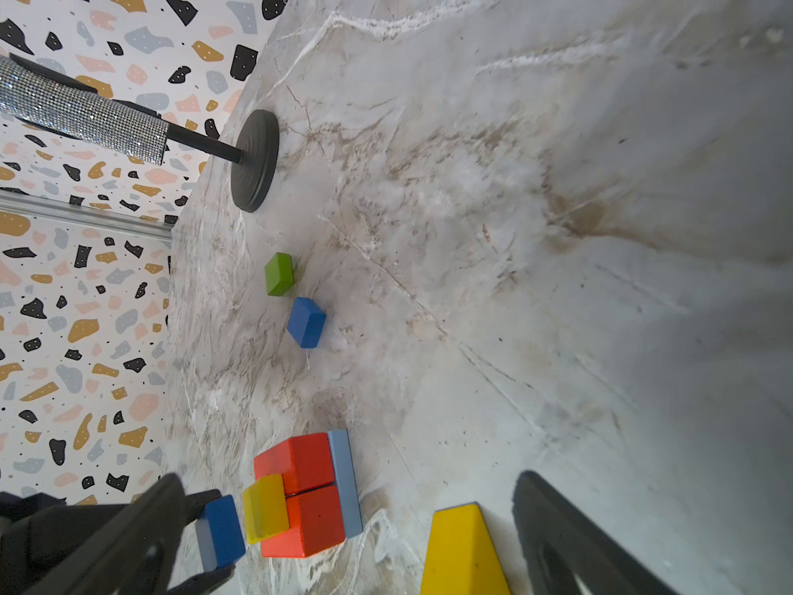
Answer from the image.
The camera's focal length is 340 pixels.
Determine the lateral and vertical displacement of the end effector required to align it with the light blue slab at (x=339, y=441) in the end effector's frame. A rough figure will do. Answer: Shift 1cm to the left and 10cm down.
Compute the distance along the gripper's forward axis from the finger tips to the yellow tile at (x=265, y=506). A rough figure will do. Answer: Something like 7cm.
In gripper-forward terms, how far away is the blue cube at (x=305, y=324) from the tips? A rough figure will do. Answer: The blue cube at (x=305, y=324) is 17cm ahead.
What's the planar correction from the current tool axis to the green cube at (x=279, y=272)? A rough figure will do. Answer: To line the gripper up with the green cube at (x=279, y=272) in its own frame, it should move 6cm to the left and 3cm down.
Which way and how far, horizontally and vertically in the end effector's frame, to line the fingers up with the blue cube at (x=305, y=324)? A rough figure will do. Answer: The in-plane displacement from the gripper axis to the blue cube at (x=305, y=324) amounts to 3cm to the left and 5cm down.
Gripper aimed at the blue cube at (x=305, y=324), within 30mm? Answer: no
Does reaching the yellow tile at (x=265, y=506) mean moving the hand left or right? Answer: My answer: left.
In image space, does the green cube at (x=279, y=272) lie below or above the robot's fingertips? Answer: The green cube at (x=279, y=272) appears above the robot's fingertips in the 2D image.
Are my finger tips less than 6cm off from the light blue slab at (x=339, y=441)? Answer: no
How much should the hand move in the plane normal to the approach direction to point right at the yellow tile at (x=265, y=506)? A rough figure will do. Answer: The gripper should go 5cm to the left and 11cm down.
